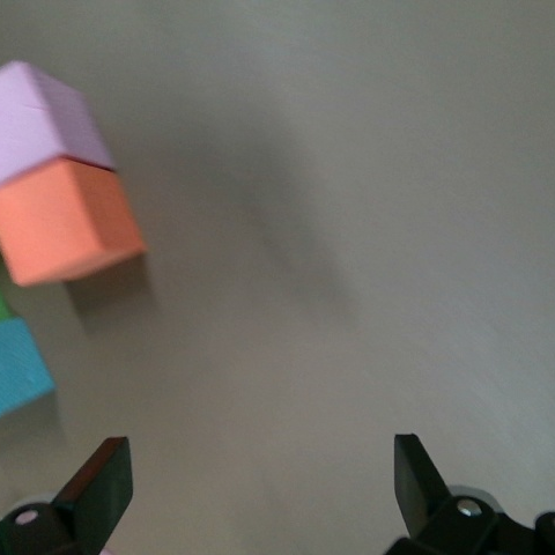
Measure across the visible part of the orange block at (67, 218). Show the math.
Actual size: about 8.3 cm
Edge pixels: (0, 246), (124, 196)
Apparent size = sqrt((124 - 0)^2 + (246 - 196)^2) = 134 px
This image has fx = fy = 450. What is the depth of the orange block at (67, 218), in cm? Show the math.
Depth = focal length * actual size / apparent size = 450 * 8.3 / 134 = 27.9 cm
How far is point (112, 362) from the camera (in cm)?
33.2
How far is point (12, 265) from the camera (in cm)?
27.3
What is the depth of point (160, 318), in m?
0.323
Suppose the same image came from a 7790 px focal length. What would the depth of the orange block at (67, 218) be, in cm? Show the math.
Depth = focal length * actual size / apparent size = 7790 * 8.3 / 134 = 482.5 cm
